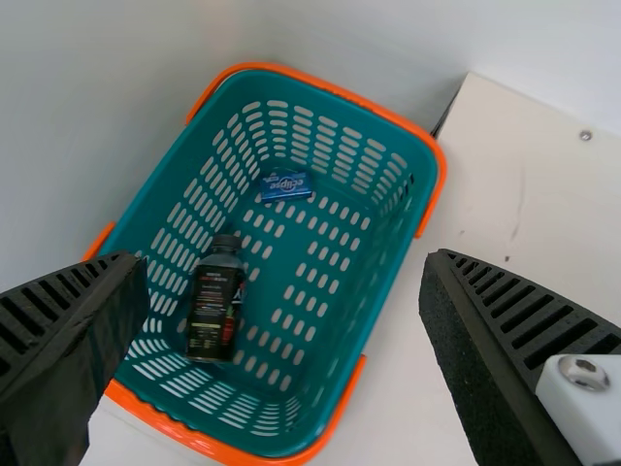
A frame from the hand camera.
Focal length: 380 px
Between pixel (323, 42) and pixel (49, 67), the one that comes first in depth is pixel (49, 67).
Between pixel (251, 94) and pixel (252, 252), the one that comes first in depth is pixel (251, 94).
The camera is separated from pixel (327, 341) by 458 mm.
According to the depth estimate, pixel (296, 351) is 520 mm from the camera.
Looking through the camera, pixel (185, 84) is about 493 mm away.
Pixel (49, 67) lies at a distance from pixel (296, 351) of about 421 mm.
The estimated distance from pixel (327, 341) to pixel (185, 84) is 374 mm.
